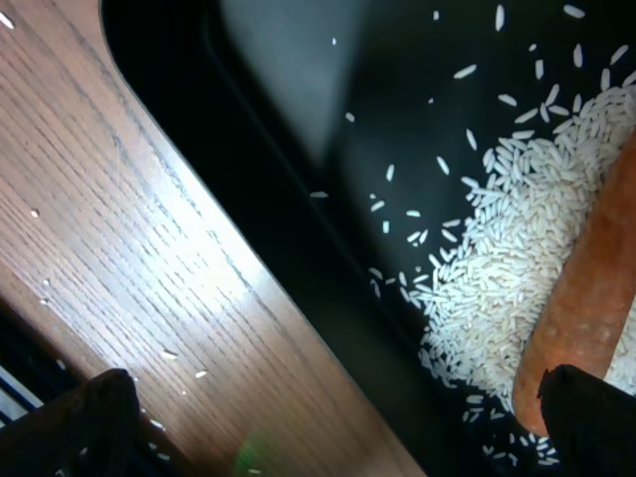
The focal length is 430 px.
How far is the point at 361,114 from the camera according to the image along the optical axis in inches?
5.78

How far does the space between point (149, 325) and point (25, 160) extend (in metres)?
0.087

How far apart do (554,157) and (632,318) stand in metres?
0.076

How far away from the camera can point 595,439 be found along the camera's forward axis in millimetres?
72

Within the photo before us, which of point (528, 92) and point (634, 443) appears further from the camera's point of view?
point (528, 92)

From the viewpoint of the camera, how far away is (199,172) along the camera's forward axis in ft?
0.398

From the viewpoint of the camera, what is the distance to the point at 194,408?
0.750ft

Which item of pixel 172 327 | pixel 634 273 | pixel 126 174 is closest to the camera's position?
pixel 634 273

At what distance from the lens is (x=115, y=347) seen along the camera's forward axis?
0.714 feet

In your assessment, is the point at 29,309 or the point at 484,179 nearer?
the point at 484,179

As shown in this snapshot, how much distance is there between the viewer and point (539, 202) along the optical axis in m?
0.148

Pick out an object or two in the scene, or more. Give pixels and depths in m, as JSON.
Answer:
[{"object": "wooden table", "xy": [107, 227], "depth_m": 0.187}, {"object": "black tray", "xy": [305, 146], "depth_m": 0.155}]

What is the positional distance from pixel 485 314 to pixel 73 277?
0.602 ft

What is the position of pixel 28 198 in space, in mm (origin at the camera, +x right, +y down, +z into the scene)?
(-123, -17, 186)

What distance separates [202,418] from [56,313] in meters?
0.090

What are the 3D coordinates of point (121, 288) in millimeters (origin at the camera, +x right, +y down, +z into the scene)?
(-90, 23, 201)

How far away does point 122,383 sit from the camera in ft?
0.306

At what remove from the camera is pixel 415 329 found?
0.181 metres
